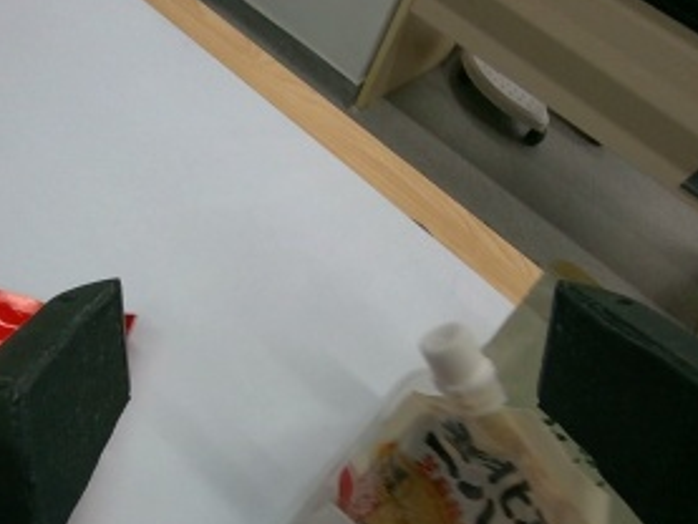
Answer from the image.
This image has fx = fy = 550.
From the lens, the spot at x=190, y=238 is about 0.368 m away.
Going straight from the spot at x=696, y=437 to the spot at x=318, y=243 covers 0.347 m.
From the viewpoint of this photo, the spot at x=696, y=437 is 0.072 m away.
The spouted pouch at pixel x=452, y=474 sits 0.216 m from the camera.
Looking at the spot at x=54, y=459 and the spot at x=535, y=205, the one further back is the spot at x=535, y=205.
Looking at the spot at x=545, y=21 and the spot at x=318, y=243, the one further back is the spot at x=545, y=21.
